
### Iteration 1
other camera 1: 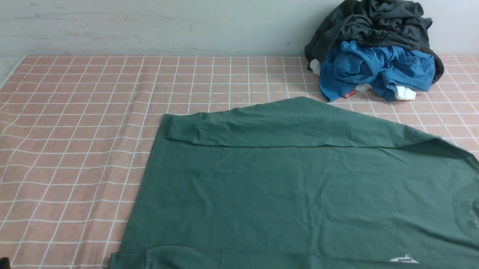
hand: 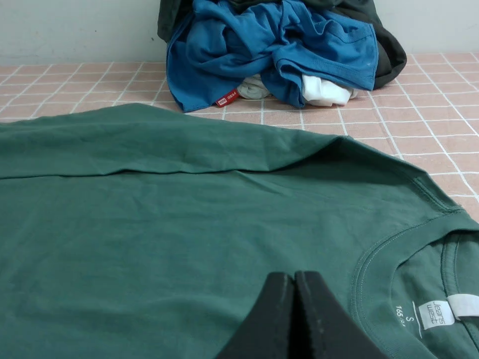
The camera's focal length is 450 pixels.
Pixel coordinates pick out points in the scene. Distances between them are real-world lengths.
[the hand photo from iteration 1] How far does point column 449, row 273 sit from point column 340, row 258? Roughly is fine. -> 8 cm
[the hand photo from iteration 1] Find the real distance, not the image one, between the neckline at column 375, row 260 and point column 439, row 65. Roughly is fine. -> 45 cm

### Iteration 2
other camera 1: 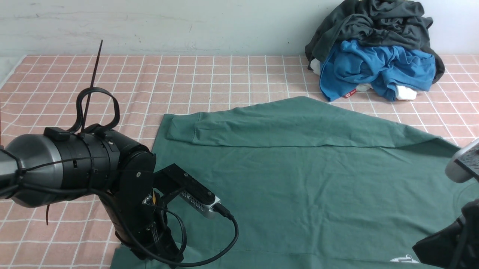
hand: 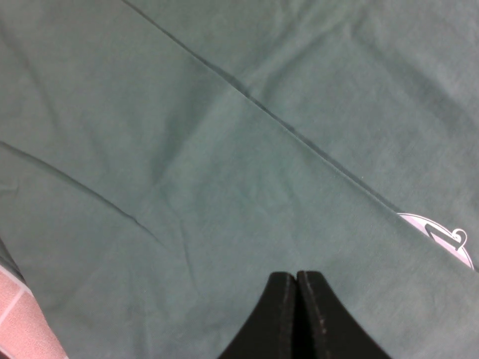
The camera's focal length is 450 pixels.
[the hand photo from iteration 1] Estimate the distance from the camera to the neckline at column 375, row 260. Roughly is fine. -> 33 cm
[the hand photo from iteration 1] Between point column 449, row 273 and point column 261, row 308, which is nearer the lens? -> Point column 261, row 308
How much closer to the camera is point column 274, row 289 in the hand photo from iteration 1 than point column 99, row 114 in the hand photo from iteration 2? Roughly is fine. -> 20 cm
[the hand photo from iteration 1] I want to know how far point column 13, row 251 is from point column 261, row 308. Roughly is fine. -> 34 cm
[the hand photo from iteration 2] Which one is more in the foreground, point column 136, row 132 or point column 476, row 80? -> Point column 476, row 80
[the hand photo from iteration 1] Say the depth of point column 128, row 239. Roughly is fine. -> 38 cm
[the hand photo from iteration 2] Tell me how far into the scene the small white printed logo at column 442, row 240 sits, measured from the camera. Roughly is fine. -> 25 cm
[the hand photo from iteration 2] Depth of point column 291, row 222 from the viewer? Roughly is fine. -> 27 cm
